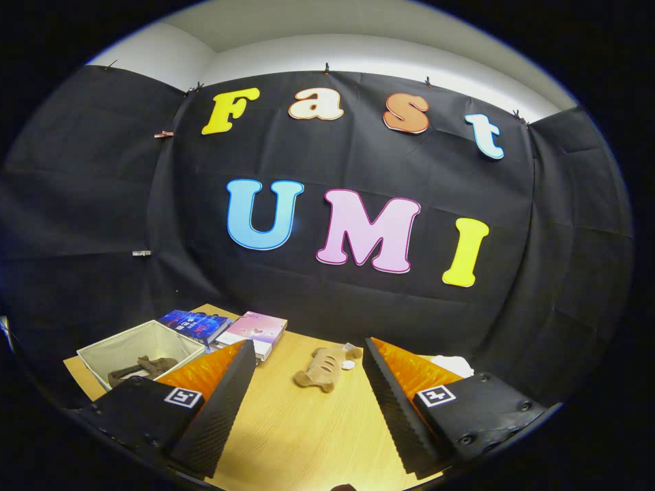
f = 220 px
Q1. Is the plush toy at pixel 325,368 less than 1 m from the camera? Reply YES or NO.
A1. YES

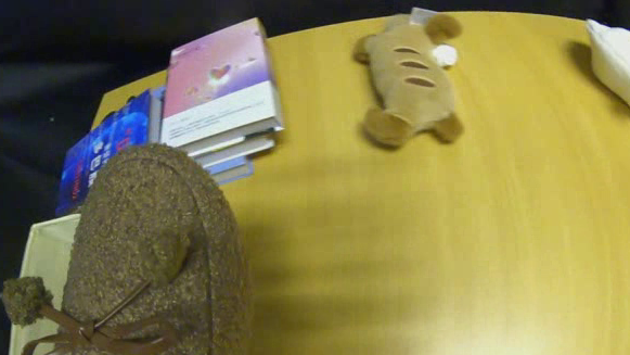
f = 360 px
Q2. Is the point at 228,125 less than 0.8 m from the camera? Reply YES or NO.
A2. YES

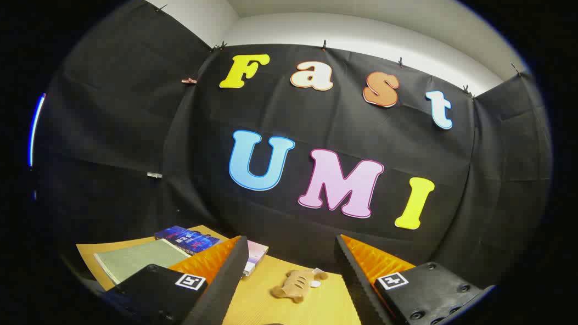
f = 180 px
Q3. Is the point at 150,128 less than 1.5 m from the camera? Reply YES or NO.
A3. YES

